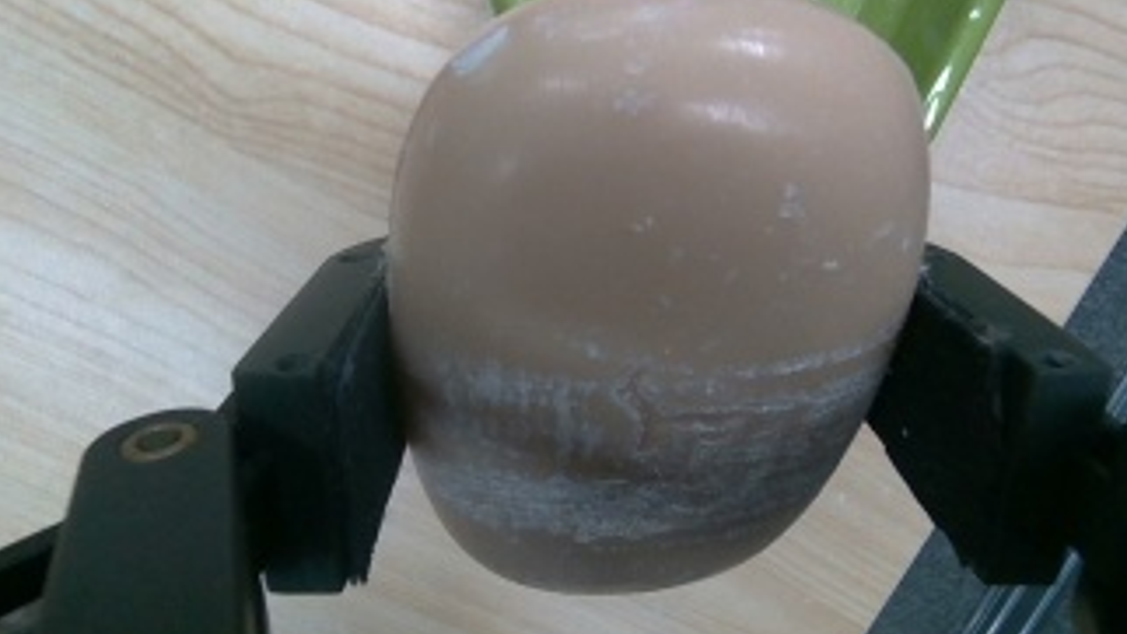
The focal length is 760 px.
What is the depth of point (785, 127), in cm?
7.0
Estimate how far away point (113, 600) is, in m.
0.051
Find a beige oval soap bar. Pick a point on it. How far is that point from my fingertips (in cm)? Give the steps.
Where the fingertips would meet: at (653, 324), depth ≈ 11.2 cm
Beige oval soap bar: at (663, 183), depth ≈ 7.1 cm
Ahead = object depth - fingertip depth = 7.1 - 11.2 = -4.1 cm
Right of the fingertips ≈ -0.2 cm
Down from the fingertips ≈ -1.6 cm
Distance = √(ahead² + right² + down²) = √((-4.1)² + (-0.2)² + (-1.6)²) = 4.4 cm
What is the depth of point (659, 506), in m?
0.084
